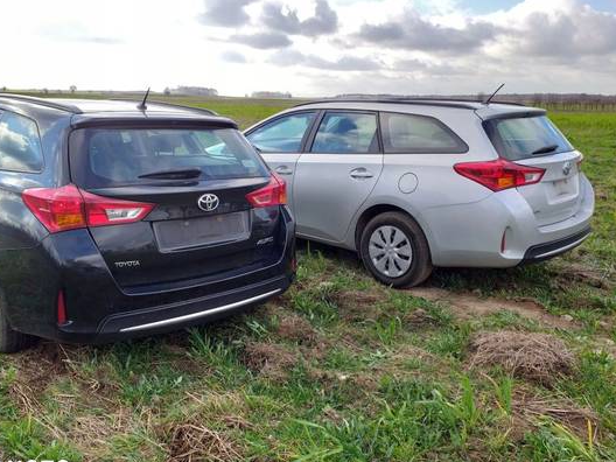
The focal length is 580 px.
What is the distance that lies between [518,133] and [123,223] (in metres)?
3.35

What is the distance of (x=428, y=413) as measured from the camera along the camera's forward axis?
2982mm

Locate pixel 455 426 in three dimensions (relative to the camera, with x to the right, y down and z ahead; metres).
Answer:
(0.73, 0.97, 2.90)

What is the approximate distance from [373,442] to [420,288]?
8.05ft

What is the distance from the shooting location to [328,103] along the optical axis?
5913 millimetres

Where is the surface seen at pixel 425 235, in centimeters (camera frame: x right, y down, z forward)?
(98, 3, 487)

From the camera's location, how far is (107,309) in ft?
10.1

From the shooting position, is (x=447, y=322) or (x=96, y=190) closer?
(x=96, y=190)

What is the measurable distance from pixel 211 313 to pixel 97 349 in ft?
2.76

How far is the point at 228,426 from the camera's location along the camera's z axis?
9.38ft

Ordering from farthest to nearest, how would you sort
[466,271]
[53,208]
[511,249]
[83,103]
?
[466,271] → [511,249] → [83,103] → [53,208]

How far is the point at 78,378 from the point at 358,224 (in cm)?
285

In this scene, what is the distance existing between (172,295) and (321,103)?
11.0 ft

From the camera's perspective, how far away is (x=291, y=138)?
6.05m

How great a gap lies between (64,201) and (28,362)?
1.18 m

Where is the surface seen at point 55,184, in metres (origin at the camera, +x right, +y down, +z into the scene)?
(-1.36, -0.25, 3.07)

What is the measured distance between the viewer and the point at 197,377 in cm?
340

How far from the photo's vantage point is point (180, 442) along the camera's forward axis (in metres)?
2.75

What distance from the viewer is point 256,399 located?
10.1ft

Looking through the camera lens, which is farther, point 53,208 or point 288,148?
point 288,148

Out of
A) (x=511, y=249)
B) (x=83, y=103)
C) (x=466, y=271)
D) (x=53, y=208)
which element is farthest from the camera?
(x=466, y=271)

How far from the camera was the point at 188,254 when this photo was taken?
3290 mm

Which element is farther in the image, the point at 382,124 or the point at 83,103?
the point at 382,124
